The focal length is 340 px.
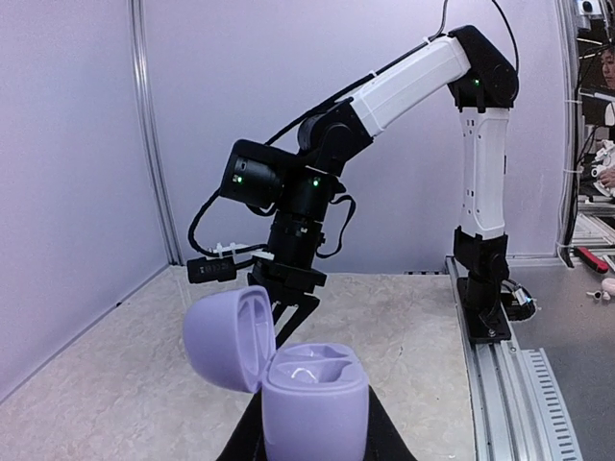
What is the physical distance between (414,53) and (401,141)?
13.19 inches

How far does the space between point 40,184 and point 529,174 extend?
1017mm

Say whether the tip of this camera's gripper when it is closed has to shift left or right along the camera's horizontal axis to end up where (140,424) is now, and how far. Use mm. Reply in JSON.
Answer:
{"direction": "left", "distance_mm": 227}

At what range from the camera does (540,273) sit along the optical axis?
60.7 centimetres

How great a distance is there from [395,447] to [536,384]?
43.2 cm

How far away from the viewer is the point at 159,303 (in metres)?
0.688

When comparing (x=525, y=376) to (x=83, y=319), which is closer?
(x=525, y=376)

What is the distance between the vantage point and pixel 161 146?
842 mm

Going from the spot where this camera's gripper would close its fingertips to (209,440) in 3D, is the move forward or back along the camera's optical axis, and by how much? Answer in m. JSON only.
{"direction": "forward", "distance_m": 0.254}

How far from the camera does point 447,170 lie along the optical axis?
68.1 centimetres

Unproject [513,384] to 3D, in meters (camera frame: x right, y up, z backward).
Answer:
(0.272, -0.203, -0.362)

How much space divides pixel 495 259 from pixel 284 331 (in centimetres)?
33.3

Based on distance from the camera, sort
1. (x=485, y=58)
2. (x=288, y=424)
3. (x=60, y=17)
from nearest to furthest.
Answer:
(x=288, y=424)
(x=485, y=58)
(x=60, y=17)

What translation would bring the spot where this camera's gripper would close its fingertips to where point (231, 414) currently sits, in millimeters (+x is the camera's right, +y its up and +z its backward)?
(-101, -186, -295)

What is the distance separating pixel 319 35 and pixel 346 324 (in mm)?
588

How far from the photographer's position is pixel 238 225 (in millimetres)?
861

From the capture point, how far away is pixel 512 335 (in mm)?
453

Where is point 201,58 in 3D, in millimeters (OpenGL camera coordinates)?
(-262, 424, -728)

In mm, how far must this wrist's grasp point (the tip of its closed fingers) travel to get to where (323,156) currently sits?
299

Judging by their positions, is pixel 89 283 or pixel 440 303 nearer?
pixel 440 303

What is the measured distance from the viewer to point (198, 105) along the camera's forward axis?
774mm

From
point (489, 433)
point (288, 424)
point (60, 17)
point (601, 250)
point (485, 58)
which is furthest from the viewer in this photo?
point (601, 250)

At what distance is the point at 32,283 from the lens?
0.497m

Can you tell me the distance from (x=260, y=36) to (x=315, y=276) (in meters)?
0.595

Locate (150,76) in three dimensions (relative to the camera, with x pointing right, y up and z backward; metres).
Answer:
(-0.423, 0.415, -0.777)

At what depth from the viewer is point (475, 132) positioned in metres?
0.417

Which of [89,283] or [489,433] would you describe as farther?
[89,283]
